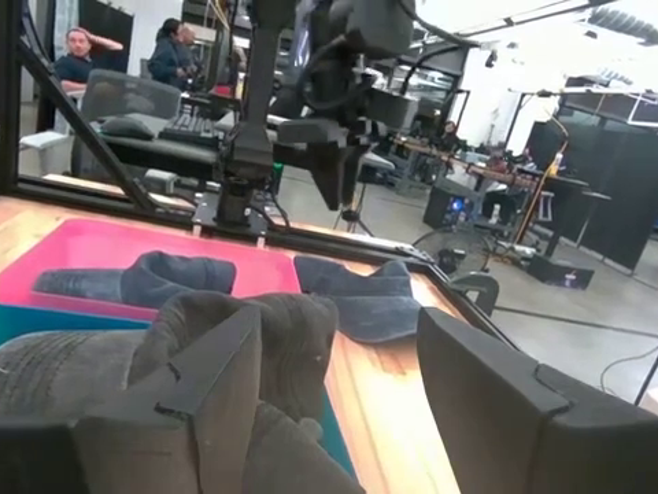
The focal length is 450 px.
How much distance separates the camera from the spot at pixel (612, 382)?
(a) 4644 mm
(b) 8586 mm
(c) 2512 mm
c
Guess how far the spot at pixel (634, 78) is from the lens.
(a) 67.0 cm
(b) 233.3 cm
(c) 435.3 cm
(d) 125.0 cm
c
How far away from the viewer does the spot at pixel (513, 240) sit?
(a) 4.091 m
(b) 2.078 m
a
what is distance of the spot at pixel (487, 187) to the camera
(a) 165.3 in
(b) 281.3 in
a
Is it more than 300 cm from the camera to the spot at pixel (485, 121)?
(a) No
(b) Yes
b
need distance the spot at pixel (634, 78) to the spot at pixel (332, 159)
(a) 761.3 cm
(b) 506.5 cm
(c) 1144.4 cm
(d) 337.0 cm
b
